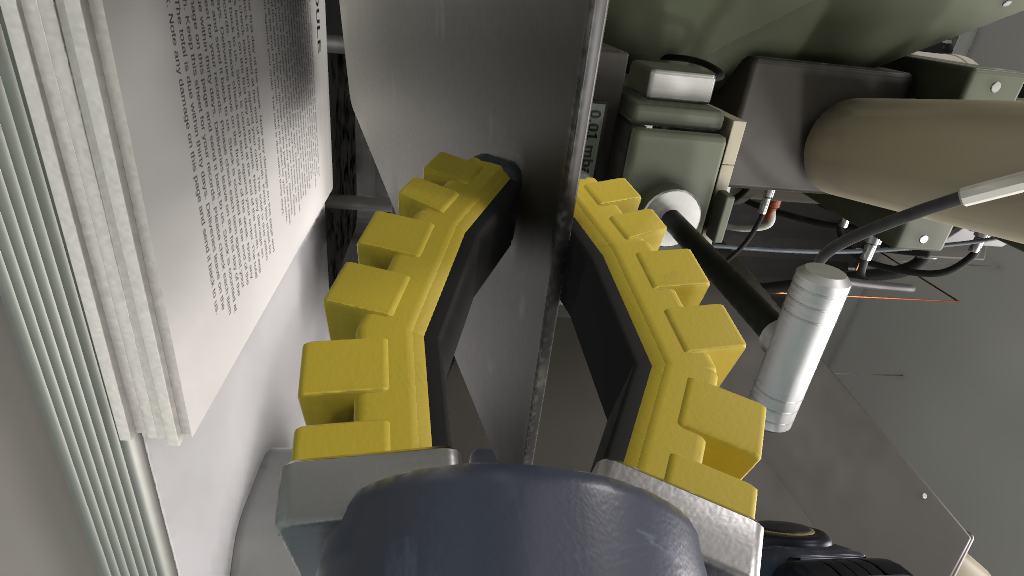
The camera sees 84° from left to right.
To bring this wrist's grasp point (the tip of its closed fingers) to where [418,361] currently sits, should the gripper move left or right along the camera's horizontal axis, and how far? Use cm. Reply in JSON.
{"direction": "left", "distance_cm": 1.7}

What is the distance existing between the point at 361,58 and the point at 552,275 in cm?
24.8

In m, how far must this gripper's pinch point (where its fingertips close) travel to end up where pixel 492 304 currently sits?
0.042

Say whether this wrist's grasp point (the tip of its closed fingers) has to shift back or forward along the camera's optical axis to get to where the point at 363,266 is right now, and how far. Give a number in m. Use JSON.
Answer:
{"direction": "back", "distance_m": 0.026}

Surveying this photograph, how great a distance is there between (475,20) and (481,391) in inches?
4.45

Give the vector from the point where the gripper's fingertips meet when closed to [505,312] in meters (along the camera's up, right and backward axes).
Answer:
(-0.016, -0.005, -0.028)

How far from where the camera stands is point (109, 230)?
6.94 inches

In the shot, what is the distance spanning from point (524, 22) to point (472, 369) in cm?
12.0

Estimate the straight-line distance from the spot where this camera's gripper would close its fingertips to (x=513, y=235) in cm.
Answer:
1.2

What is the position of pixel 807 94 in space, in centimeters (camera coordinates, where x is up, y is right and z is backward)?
(20.0, 30.5, -59.0)

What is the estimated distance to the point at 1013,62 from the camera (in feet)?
7.139

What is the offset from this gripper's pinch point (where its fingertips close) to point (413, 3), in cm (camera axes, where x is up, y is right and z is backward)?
(8.1, -3.5, -6.1)

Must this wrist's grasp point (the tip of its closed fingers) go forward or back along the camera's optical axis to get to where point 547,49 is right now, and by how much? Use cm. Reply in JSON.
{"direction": "back", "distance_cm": 2.2}

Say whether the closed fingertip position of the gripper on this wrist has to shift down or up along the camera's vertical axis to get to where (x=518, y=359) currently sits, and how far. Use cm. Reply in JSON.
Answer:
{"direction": "down", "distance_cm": 2.8}

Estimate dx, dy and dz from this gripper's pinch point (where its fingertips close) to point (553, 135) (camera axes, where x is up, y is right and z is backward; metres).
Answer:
(0.018, 0.004, 0.018)

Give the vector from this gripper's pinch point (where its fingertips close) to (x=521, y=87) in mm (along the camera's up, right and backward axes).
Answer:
(30, -1, 8)

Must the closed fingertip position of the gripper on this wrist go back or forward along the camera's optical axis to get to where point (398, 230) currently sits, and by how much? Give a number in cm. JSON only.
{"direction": "back", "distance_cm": 1.9}

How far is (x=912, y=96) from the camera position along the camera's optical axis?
1.954 feet

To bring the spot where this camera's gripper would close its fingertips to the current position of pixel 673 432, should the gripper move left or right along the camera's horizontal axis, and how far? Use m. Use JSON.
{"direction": "right", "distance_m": 0.020}

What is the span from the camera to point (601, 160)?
0.488 m
